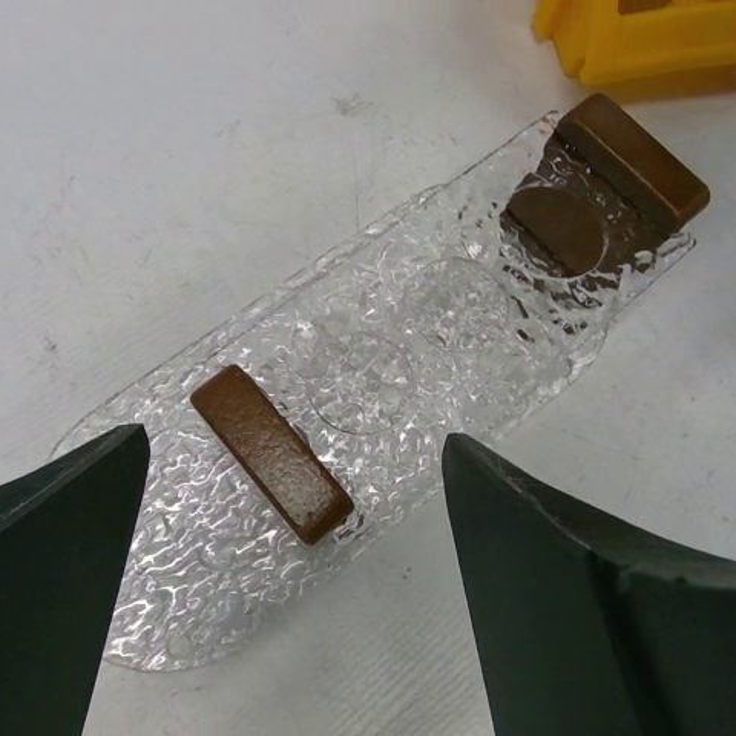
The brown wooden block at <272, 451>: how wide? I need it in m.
approximately 0.019 meters
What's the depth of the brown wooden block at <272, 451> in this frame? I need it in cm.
approximately 17.9 centimeters
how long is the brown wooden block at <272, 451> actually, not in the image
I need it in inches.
approximately 2.3 inches
